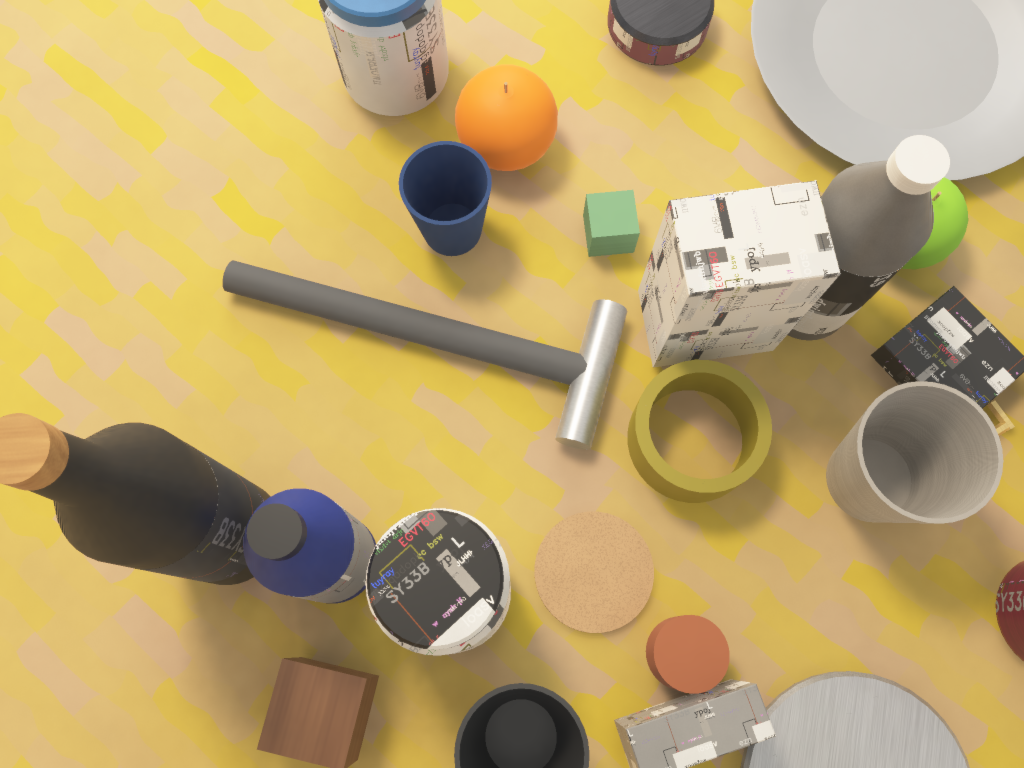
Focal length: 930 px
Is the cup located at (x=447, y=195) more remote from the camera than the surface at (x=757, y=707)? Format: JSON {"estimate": true}
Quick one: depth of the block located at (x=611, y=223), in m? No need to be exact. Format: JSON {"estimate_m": 0.70}
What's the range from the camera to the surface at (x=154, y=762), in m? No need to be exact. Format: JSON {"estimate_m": 0.63}
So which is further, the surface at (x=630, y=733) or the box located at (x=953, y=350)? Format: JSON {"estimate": "box located at (x=953, y=350)"}
